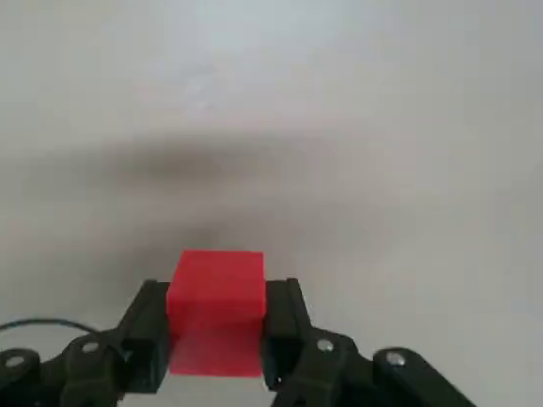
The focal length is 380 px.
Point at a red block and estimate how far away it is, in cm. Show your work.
Pixel: (230, 331)
Edge pixels: (167, 311), (264, 314)
Size in the image = √((264 − 167)² + (314 − 311)²) = 97 px
True size ≈ 3.0 cm
Distance = focal length × true size ÷ size in the image = 380 × 3.0 ÷ 97 = 11.8 cm
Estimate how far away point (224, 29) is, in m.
0.22
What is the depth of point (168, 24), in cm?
22.1
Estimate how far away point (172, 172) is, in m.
0.24
